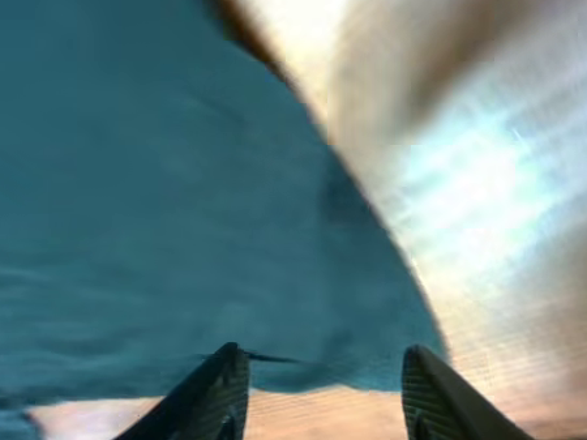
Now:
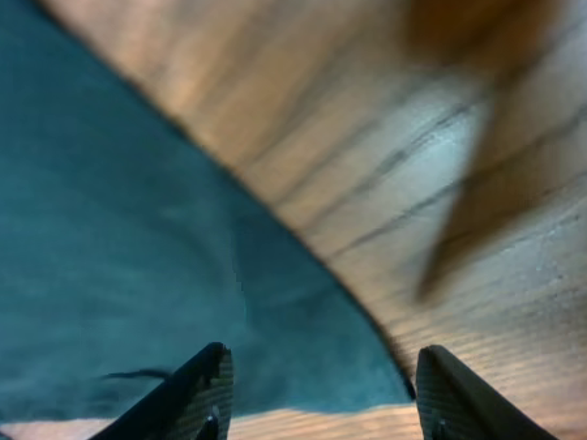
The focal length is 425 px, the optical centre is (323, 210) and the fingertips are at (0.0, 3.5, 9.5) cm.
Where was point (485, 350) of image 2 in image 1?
[502, 345]
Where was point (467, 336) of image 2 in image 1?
[492, 333]
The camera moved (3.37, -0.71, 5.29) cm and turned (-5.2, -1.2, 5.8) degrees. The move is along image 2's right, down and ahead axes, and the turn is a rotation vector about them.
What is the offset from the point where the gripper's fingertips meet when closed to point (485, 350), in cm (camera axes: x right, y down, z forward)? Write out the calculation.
Same point in image 1: (502, 345)
Lens distortion: small
Without the rotation = (502, 345) rotated by (5.2, 1.2, -5.8) degrees = (519, 286)
Shift in y = 286 - 350 = -64 px
Pixels from centre = 286 - 210 = 76 px
Depth = (focal length * move down - pixels from centre * move ahead) / shift = (425 * (-0.71) - 76 * 5.29) / (-64) = (-301.75 - 402.04) / (-64) = -703.79 / (-64) = 11.0 cm
Right of the camera = (x - centre x) * depth / focal length = (485 - 323) * 11.0 / 425 = 4.2 cm
Down from the camera = (y - centre y) * depth / focal length = (350 - 210) * 11.0 / 425 = 3.6 cm
From the fingertips = (right, down, depth) - fingertips = (4.2, 3.6, 11.0) - (0.0, 3.5, 9.5) = (4.2, 0.1, 1.5) cm
Between the fingers? maybe
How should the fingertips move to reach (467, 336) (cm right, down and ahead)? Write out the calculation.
Same point in image 1: (492, 333)
Lens distortion: small
Without the rotation = (492, 333) rotated by (5.2, 1.2, -5.8) degrees = (508, 275)
Shift in y = 275 - 336 = -61 px
Pixels from centre = 275 - 210 = 65 px
Depth = (focal length * move down - pixels from centre * move ahead) / shift = (425 * (-0.71) - 65 * 5.29) / (-61) = (-301.75 - 343.85) / (-61) = -645.6 / (-61) = 10.6 cm
Right of the camera = (x - centre x) * depth / focal length = (467 - 323) * 10.6 / 425 = 3.6 cm
Down from the camera = (y - centre y) * depth / focal length = (336 - 210) * 10.6 / 425 = 3.1 cm
From the fingertips = (right, down, depth) - fingertips = (3.6, 3.1, 10.6) - (0.0, 3.5, 9.5) = (3.6, -0.4, 1.1) cm
Between the fingers? maybe
